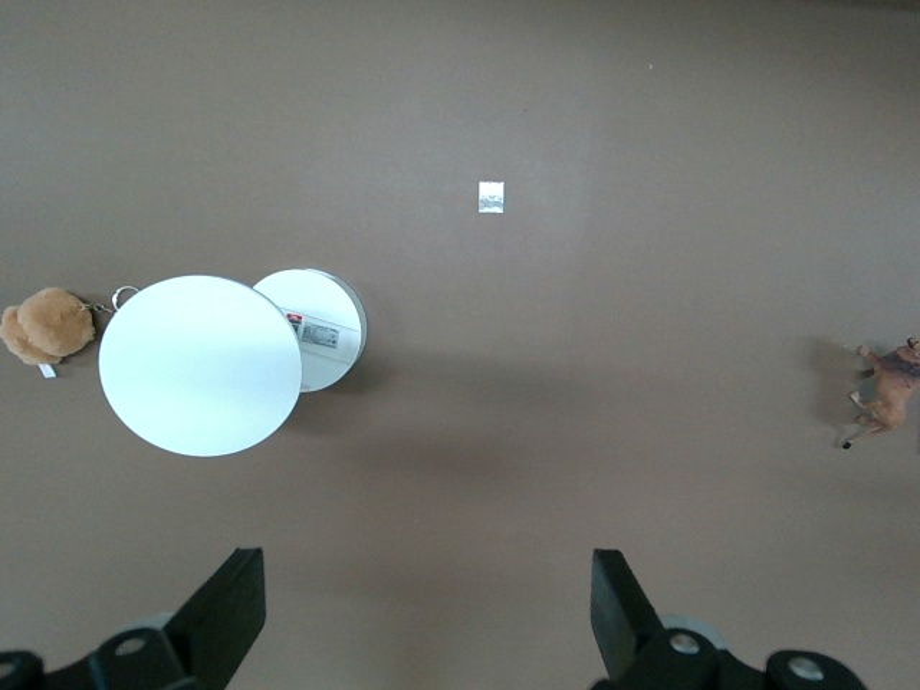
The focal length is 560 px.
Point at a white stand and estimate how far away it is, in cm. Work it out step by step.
Pixel: (324, 309)
Endpoints: (296, 269), (343, 374)
Apparent span = sqrt((343 - 296)^2 + (374 - 269)^2) = 115 px
Physical span: about 10.8 cm
Distance = focal length * physical span / apparent span = 560 * 10.8 / 115 = 52.6 cm
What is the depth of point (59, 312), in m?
0.509
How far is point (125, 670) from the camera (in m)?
0.097
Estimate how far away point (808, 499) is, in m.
0.606
